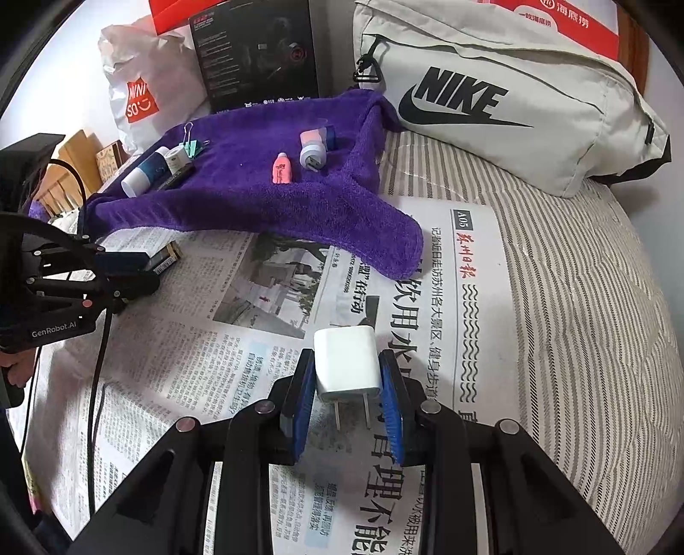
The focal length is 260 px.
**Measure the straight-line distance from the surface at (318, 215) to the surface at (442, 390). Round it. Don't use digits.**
twelve centimetres

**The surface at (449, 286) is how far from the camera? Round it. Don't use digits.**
fourteen centimetres

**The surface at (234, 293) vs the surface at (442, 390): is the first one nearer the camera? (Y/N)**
N

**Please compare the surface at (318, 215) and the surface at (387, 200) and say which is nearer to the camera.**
the surface at (318, 215)

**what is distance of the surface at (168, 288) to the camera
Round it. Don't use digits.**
sixteen centimetres

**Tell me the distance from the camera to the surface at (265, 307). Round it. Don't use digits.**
fifteen centimetres

